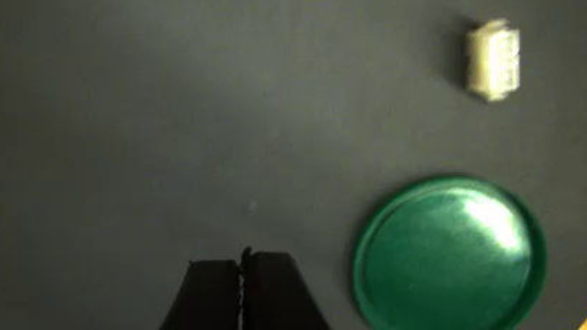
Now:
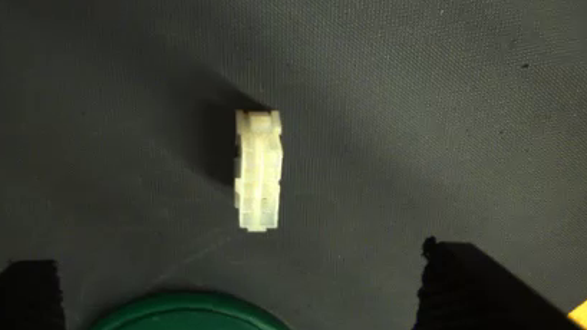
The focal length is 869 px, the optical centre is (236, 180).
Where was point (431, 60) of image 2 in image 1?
out of view
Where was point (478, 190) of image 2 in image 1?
out of view
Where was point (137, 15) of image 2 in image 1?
out of view
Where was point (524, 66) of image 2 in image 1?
out of view
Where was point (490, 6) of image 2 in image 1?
out of view
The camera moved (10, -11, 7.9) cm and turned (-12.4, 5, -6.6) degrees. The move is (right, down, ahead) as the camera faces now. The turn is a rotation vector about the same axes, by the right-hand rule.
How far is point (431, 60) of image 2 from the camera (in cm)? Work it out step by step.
In image 1: out of view, so can't triangulate
Depth by eye ≈ 20.0 cm
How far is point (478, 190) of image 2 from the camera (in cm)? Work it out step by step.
In image 1: out of view, so can't triangulate
Depth by eye ≈ 21.4 cm
